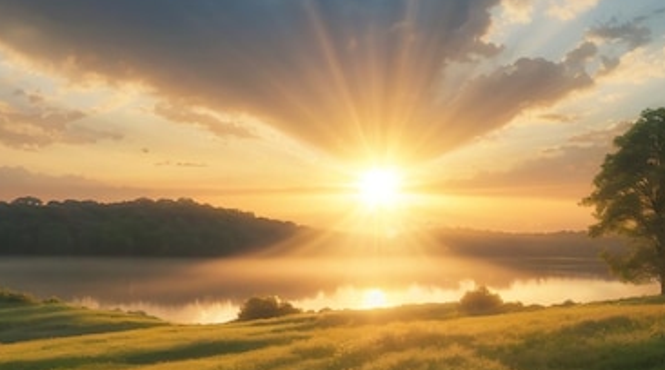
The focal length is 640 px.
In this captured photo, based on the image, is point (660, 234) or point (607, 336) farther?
point (660, 234)

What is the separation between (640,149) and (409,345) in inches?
1491

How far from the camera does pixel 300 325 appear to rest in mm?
41676

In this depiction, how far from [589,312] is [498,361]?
13.1 m

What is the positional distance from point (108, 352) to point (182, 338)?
6.20 meters

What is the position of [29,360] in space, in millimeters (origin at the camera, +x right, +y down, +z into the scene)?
(-13769, 7972, 28167)

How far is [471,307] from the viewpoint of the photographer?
171 ft

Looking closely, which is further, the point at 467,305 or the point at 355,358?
the point at 467,305

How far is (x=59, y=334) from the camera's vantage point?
148 ft

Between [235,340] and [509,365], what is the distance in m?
19.5

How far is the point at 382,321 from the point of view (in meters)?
45.8

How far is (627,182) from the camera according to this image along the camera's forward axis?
51.3m

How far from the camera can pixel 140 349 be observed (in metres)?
31.2

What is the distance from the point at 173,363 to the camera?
991 inches

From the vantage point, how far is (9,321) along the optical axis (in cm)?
5110

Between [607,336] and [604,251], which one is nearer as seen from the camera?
[607,336]

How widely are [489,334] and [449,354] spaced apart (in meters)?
5.83

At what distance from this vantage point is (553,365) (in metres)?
18.0

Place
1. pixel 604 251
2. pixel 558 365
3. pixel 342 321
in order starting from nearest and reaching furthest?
pixel 558 365
pixel 342 321
pixel 604 251

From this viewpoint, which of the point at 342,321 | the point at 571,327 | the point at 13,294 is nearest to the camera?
the point at 571,327

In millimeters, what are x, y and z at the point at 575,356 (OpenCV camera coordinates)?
(6831, 4868, 18322)

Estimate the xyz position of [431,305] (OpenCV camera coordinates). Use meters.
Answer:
(8.70, 10.75, 56.88)

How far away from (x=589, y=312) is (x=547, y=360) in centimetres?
1157
